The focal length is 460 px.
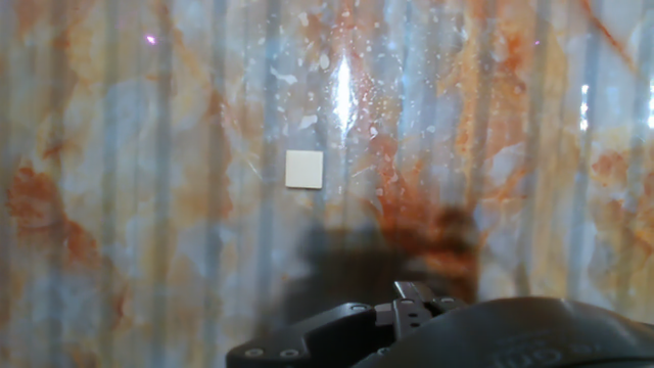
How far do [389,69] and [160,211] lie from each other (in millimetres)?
233

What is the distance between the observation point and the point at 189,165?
400 millimetres

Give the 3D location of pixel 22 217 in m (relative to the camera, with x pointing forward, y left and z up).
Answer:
(0.402, 0.269, -0.027)

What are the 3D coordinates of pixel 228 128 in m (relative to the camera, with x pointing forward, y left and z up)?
(0.398, 0.091, 0.050)

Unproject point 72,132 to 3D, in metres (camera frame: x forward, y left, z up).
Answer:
(0.398, 0.224, 0.046)

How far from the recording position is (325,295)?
40.9 cm

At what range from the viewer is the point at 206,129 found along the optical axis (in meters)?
0.398

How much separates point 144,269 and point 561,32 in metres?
0.412

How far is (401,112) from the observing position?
39.8cm

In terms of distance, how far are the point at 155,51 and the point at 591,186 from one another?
0.392 metres

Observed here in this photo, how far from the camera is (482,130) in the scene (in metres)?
0.400

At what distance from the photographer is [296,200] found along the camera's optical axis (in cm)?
40.3

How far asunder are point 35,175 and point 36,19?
0.132 m

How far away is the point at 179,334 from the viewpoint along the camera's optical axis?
1.342ft

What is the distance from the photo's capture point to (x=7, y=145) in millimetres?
398

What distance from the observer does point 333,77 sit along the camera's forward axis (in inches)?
15.57

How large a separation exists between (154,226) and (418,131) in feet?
0.798

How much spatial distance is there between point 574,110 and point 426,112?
0.127 metres
